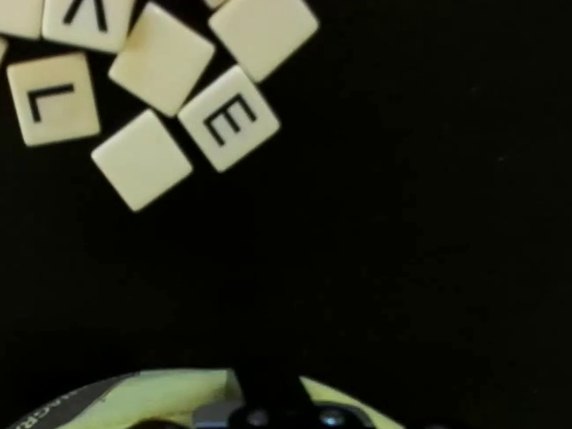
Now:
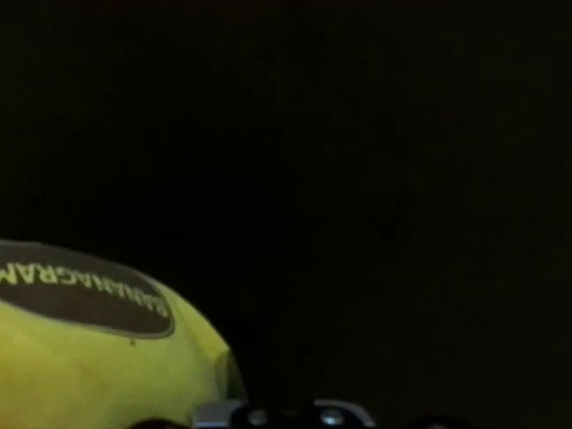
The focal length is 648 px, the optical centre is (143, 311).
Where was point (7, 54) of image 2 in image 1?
[55, 339]
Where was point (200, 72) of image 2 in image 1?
[204, 347]
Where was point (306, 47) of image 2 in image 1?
[286, 330]
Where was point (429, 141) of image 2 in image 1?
[384, 389]
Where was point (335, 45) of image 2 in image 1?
[309, 329]
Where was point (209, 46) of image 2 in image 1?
[211, 331]
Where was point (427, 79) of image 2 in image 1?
[381, 349]
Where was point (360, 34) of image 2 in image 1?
[328, 321]
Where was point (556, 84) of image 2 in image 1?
[482, 350]
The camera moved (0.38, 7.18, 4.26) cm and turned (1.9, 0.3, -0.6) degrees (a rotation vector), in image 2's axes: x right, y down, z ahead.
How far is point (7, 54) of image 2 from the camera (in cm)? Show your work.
Match in image 1: (55, 339)
Lens distortion: small
Corrected for the turn = (55, 339) rotated by (-1.9, -0.3, 0.6) degrees = (51, 360)
Parallax in y = 360 − 54 = 306 px
Pixels from centre = 360 − 311 = 49 px
Depth = (focal length × move down − pixels from centre × move ahead) / parallax = (648 × 7.18 − 49 × 4.26) / 306 = (4652.64 − 208.74) / 306 = 4443.9 / 306 = 14.5 cm
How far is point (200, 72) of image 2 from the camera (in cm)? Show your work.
Match in image 1: (204, 347)
Lens distortion: small
Corrected for the turn = (204, 347) rotated by (-1.9, -0.3, 0.6) degrees = (200, 369)
Parallax in y = 369 − 72 = 297 px
Pixels from centre = 369 − 311 = 58 px
Depth = (focal length × move down − pixels from centre × move ahead) / parallax = (648 × 7.18 − 58 × 4.26) / 297 = (4652.64 − 247.08) / 297 = 4405.56 / 297 = 14.8 cm
